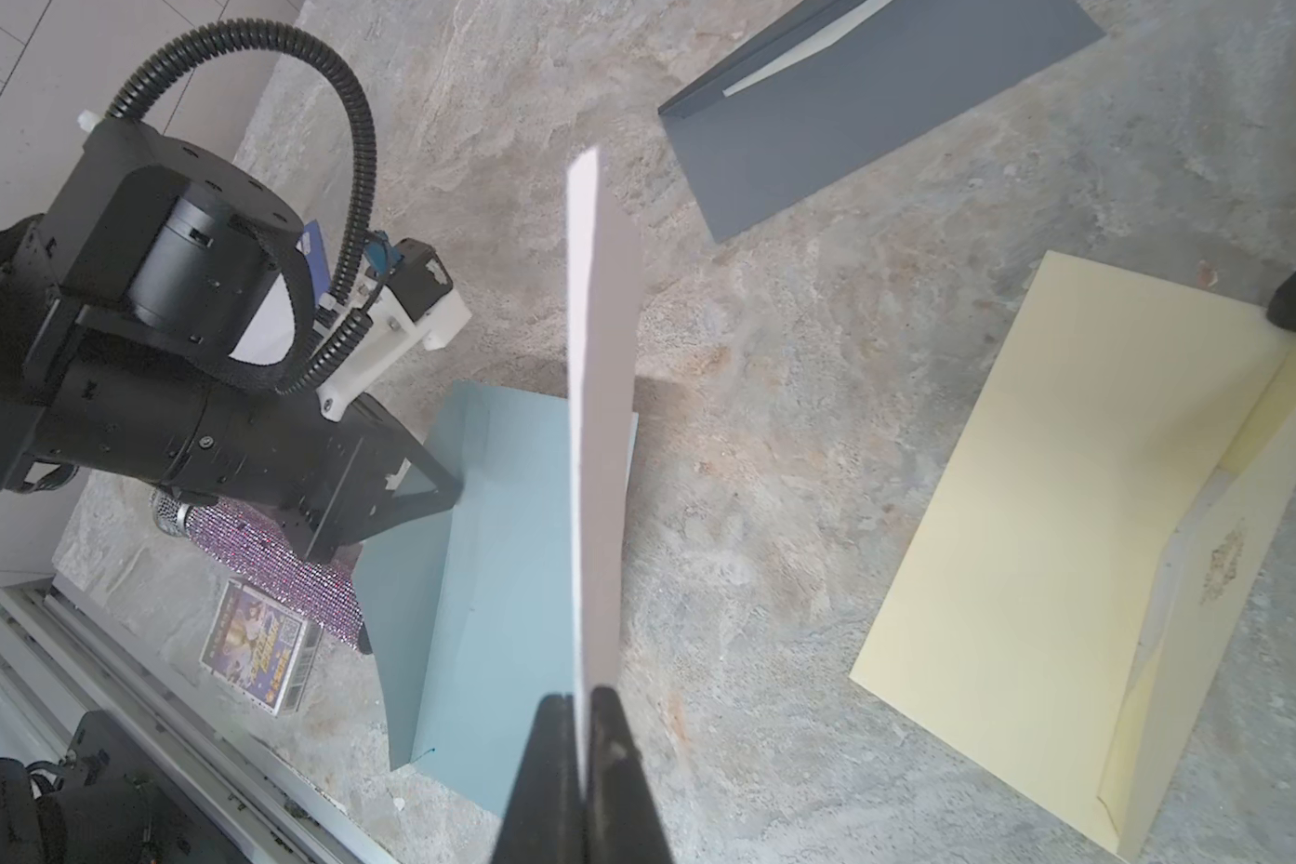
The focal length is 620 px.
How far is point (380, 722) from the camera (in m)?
0.40
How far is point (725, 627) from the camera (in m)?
0.33
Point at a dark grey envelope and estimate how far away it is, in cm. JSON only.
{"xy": [988, 18], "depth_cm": 36.5}
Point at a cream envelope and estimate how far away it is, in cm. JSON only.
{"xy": [1063, 607], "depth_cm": 27.4}
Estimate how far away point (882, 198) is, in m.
0.36
